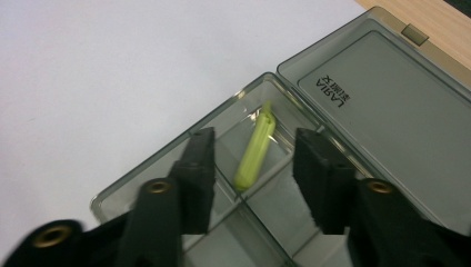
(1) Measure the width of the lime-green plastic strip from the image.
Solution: Around 1.2 cm across.
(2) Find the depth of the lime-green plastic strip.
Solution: Estimated at 17.1 cm.
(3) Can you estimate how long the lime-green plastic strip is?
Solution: Somewhere around 6.0 cm.
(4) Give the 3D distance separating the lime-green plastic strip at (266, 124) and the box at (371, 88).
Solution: Around 8.9 cm.
